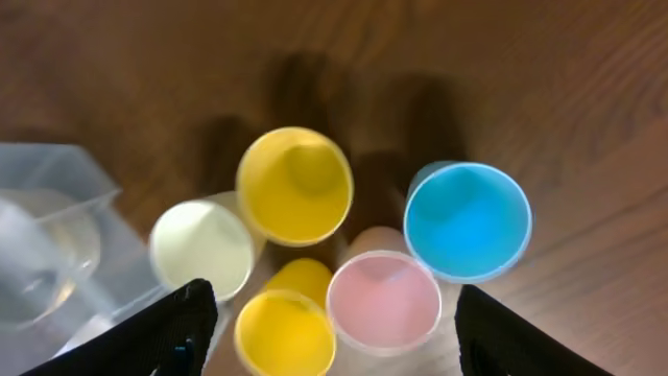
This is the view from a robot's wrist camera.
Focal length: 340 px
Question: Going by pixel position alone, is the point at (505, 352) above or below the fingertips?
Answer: Below.

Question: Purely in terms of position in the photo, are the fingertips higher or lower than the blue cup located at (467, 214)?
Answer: Lower.

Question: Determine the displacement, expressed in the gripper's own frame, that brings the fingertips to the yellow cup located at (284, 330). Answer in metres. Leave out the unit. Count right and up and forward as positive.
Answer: -0.041, -0.161, +0.140

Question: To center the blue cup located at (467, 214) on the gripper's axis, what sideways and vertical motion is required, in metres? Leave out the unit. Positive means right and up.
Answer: +0.111, -0.066

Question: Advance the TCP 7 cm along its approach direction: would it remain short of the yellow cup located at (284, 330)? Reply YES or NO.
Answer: YES.

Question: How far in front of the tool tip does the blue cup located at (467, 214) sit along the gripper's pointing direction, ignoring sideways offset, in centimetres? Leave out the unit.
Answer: 17.4

